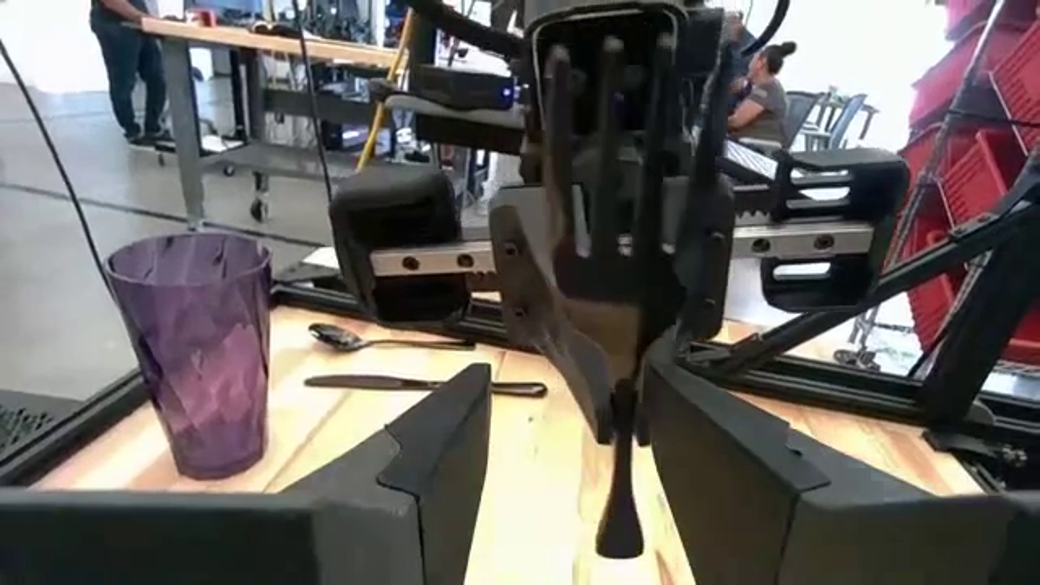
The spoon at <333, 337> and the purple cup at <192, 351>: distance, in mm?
215 mm
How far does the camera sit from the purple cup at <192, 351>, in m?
0.322 m
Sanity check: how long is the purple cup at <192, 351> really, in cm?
17.0 cm
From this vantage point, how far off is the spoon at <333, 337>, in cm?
53.7 cm
